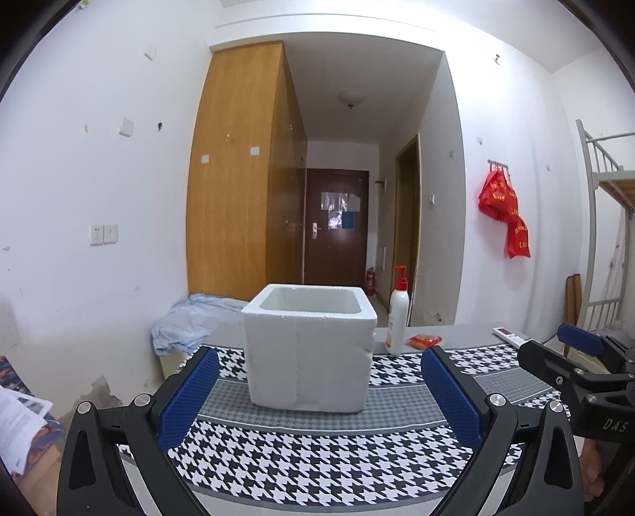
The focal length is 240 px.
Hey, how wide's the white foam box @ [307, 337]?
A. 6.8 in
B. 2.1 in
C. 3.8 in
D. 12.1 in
A. 6.8 in
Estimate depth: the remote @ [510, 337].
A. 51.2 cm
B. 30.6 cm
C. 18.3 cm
A. 51.2 cm
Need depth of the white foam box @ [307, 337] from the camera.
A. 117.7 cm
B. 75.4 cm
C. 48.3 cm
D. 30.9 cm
D. 30.9 cm
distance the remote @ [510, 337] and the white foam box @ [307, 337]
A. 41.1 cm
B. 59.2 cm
B. 59.2 cm
